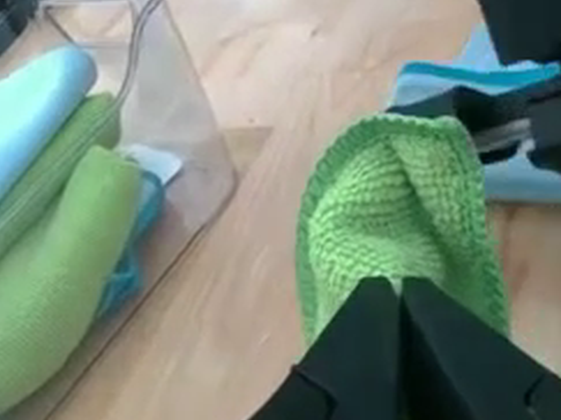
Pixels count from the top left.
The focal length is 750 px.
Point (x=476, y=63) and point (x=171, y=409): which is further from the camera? point (x=476, y=63)
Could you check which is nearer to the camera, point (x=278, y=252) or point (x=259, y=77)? point (x=278, y=252)
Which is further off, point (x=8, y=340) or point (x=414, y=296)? point (x=8, y=340)
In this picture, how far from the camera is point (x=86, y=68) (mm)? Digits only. 370
